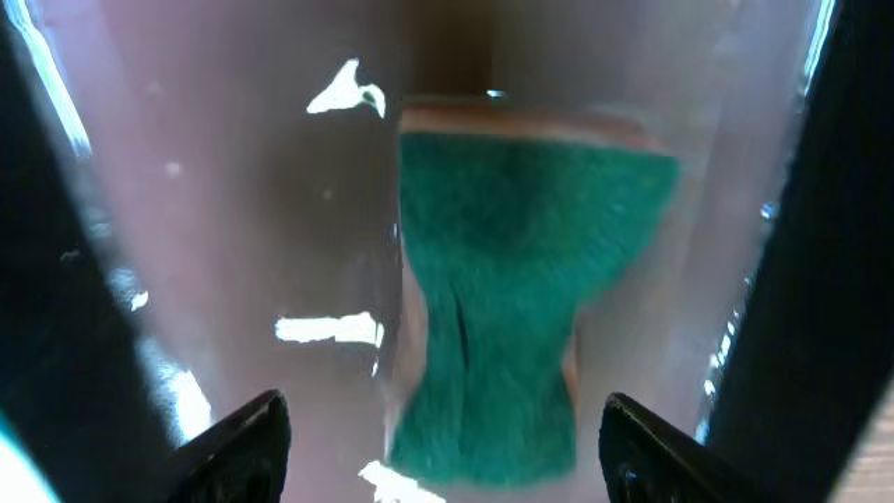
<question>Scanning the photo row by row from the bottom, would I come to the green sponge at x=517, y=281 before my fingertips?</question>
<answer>nope</answer>
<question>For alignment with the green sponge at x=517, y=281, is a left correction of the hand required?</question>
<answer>nope</answer>
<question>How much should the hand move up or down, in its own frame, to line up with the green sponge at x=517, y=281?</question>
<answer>up: 2.7 cm</answer>
